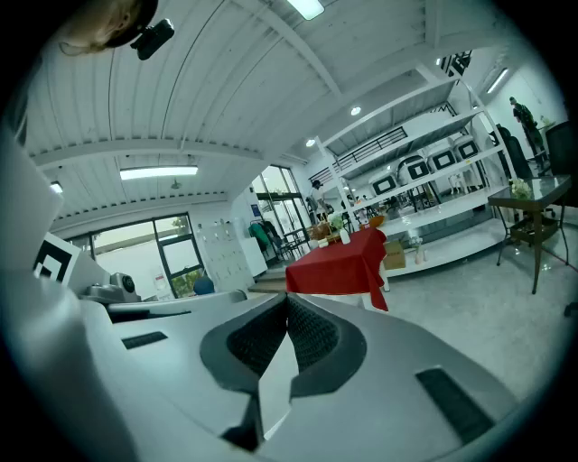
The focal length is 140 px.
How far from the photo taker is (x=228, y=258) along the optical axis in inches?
120.41

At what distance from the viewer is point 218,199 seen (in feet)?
11.809

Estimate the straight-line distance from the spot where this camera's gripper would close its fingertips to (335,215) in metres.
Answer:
1.047

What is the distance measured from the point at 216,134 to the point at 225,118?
33.0cm

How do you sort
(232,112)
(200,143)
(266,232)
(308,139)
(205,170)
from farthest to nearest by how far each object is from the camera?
(308,139)
(266,232)
(205,170)
(200,143)
(232,112)

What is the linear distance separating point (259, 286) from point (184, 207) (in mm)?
2800

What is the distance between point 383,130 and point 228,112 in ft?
6.983

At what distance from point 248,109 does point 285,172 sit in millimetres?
5378

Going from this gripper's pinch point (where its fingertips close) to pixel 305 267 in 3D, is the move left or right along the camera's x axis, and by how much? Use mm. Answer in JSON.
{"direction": "right", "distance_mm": 120}

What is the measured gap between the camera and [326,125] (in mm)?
4808

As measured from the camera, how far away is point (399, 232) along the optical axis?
1137 millimetres

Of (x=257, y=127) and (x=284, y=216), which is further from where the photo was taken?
(x=284, y=216)

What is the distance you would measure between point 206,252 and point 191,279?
3.187ft

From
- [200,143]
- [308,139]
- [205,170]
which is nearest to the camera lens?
[200,143]

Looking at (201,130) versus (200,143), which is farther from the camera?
(200,143)

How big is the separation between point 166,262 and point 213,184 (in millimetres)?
2228

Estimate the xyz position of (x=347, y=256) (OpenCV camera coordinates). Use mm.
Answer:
(326, 156, 731)

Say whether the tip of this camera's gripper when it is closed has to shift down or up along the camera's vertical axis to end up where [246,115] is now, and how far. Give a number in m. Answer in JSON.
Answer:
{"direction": "up", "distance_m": 1.725}

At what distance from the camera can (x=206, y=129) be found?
5.064ft

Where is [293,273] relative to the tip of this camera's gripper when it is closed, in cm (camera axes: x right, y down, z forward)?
(4.0, 29.1, 91.3)

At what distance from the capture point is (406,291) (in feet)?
3.595

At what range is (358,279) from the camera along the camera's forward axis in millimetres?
693

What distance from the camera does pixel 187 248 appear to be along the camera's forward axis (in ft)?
9.792

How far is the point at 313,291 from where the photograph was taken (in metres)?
0.919

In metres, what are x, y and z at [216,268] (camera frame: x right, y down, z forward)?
(-1.636, 0.877, 2.777)

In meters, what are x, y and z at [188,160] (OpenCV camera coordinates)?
(-1.756, -1.200, 1.901)

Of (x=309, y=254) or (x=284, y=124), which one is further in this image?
(x=284, y=124)
